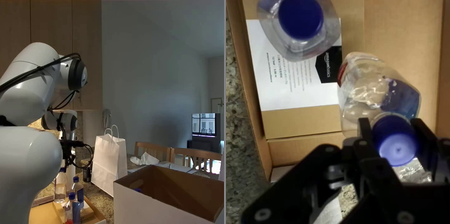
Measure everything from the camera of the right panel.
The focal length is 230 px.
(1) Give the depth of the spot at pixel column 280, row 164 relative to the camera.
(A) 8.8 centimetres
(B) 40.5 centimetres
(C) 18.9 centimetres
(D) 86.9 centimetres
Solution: B
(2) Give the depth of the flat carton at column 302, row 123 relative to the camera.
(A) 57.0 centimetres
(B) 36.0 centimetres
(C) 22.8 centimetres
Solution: B
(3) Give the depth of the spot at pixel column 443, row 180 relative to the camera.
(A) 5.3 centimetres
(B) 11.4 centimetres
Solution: B
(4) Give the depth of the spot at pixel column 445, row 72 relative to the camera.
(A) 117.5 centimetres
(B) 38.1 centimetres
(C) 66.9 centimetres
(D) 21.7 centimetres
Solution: B
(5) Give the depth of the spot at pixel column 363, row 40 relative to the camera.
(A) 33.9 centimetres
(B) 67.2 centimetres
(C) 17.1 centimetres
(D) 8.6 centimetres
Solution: A
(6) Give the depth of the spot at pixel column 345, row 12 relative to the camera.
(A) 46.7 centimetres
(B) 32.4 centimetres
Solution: B
